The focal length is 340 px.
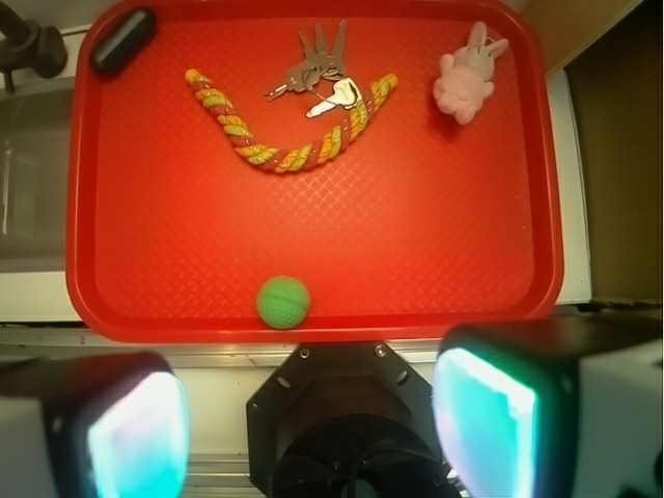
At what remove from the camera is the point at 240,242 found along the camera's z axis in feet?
0.936

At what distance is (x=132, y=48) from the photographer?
0.282 metres

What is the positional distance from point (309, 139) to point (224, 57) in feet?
0.351

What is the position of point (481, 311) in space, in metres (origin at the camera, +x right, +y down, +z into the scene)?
(0.141, 0.049, 0.285)

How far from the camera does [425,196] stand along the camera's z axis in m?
0.290

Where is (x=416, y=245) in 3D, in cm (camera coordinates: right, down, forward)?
(8.5, -0.7, 28.8)

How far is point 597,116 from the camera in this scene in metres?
0.280

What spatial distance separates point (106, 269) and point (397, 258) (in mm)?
247

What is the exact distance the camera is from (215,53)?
0.963 feet

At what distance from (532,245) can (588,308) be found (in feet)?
0.272

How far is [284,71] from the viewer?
293mm

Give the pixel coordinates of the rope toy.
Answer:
[295, 160]

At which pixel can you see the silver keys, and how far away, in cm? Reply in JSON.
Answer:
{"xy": [316, 66], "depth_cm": 28.9}

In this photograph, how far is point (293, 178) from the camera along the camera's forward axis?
288 millimetres

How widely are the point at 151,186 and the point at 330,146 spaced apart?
0.506ft

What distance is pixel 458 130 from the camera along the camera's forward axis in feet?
0.963
